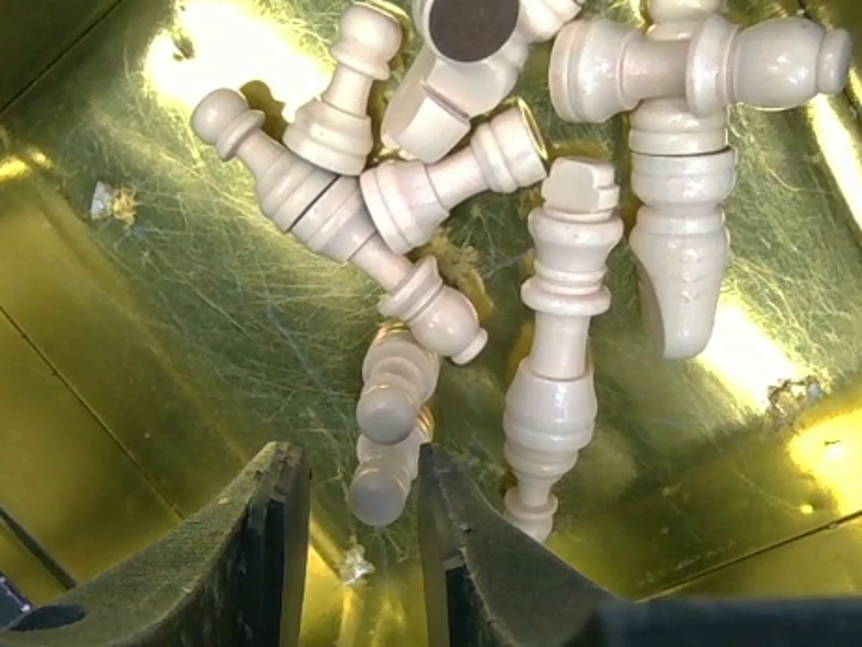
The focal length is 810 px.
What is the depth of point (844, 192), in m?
0.146
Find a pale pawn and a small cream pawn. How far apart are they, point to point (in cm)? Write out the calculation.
Pale pawn: at (310, 200), depth: about 14.7 cm
Small cream pawn: at (327, 135), depth: about 14.3 cm
Offset in the image plane: about 1.1 cm
Depth offset = 14.7 - 14.3 = 0.4 cm
Total distance = sqrt(offset in the image plane^2 + depth offset^2) = sqrt(1.1^2 + 0.4^2) = 1.2 cm
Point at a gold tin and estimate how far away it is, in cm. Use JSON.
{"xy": [19, 271], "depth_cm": 18.2}
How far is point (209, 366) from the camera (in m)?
0.184
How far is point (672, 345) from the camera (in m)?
0.146
